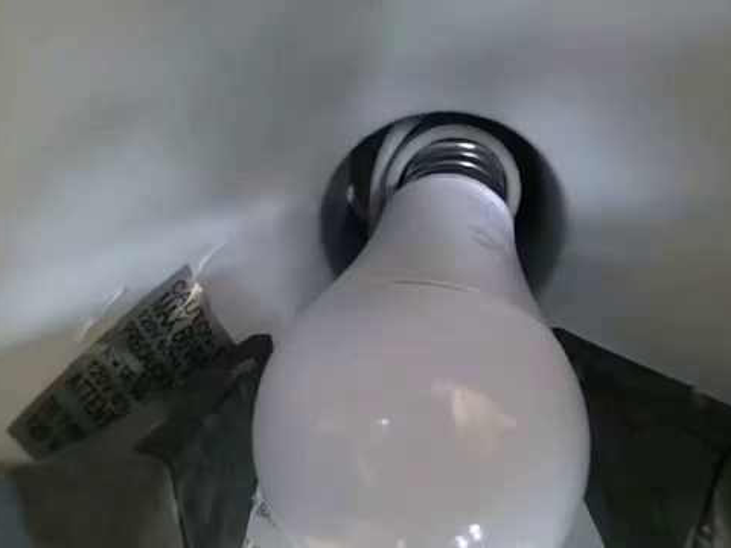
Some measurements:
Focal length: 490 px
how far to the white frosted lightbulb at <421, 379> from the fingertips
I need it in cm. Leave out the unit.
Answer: 3.4
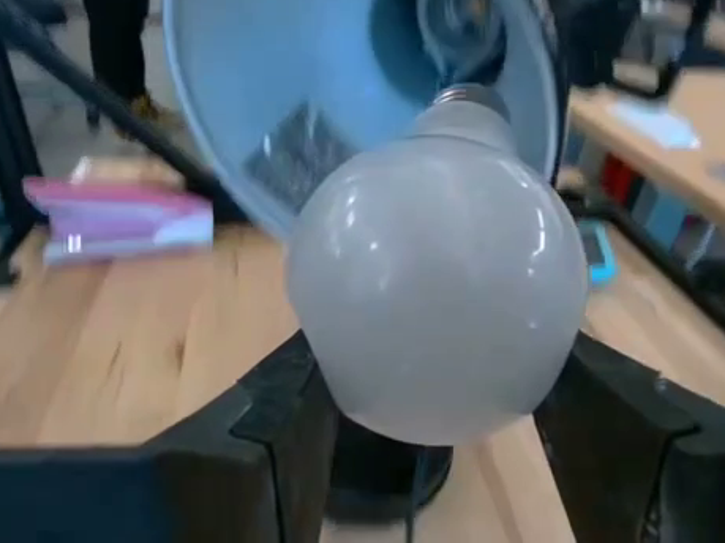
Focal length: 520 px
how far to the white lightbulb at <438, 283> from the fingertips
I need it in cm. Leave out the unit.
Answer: 3.9
